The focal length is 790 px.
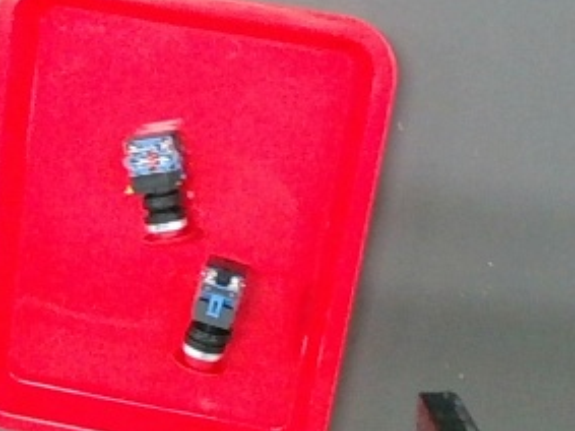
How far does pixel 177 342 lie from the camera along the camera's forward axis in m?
0.577

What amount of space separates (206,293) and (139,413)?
117 mm

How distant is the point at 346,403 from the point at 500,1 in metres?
0.303

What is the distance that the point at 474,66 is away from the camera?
0.523 metres

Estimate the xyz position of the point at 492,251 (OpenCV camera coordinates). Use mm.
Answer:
(141, 23, 558)

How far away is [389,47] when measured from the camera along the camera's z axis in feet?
1.708

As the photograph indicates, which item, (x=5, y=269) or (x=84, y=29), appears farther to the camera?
(x=5, y=269)

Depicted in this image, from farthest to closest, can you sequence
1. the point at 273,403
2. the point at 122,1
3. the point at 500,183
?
the point at 273,403 → the point at 500,183 → the point at 122,1

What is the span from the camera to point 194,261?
22.04 inches

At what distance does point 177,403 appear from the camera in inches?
23.21

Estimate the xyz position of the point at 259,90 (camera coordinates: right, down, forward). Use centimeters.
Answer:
(-2.0, -8.5, 52.5)

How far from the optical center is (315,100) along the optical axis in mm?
526

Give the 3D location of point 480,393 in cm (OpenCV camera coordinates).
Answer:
(13.7, 12.6, 58.6)

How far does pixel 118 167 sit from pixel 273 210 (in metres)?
0.111

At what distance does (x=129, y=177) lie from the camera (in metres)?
0.517

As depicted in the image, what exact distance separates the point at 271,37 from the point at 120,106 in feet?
0.375

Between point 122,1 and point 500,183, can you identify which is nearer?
point 122,1

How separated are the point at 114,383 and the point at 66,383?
37 mm

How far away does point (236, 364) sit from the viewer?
580 mm

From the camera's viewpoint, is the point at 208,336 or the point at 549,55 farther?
the point at 208,336

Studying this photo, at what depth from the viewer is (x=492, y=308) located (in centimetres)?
56.9

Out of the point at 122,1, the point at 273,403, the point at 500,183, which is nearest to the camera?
the point at 122,1

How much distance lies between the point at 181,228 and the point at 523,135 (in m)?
0.238
